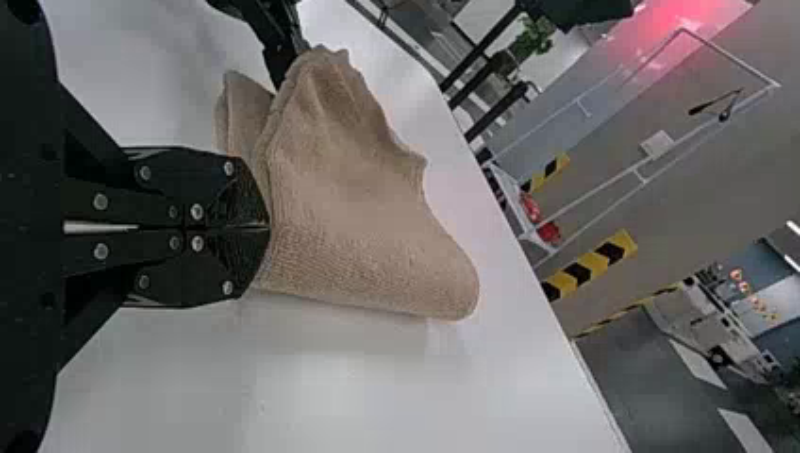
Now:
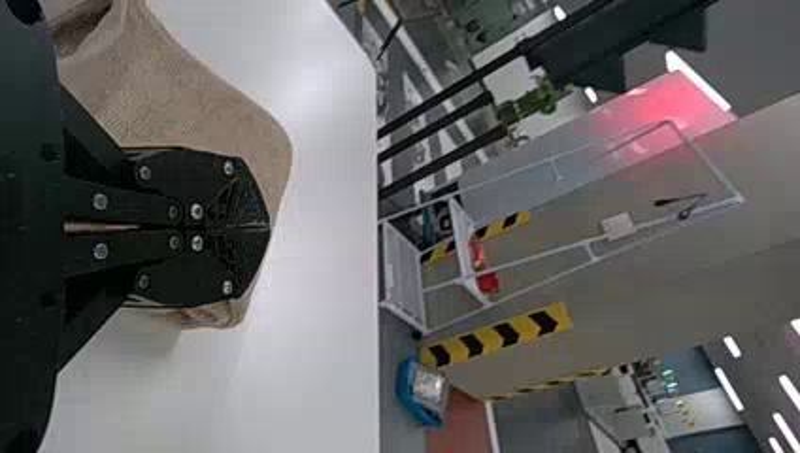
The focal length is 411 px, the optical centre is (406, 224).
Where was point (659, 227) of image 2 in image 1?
[701, 134]
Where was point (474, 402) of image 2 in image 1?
hidden
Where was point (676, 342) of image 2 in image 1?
[743, 237]
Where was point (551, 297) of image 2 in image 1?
[612, 227]
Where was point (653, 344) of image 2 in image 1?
[721, 245]
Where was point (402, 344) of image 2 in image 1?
hidden
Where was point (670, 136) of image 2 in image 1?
[687, 43]
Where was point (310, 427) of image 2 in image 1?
[539, 344]
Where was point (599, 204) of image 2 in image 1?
[633, 129]
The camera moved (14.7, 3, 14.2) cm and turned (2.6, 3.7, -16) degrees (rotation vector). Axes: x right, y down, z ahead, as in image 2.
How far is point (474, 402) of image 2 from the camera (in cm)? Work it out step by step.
In image 1: hidden, so can't triangulate
Estimated depth ≈ 264.0 cm
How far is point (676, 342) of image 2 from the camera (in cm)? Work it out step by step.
In image 1: (743, 237)
Lens distortion: small
Without the rotation = (743, 237) rotated by (-2.6, -3.7, 16) degrees = (685, 340)
Shift in x = 685 - 676 = 9 px, too small to triangulate
Estimated depth ≈ 213.5 cm
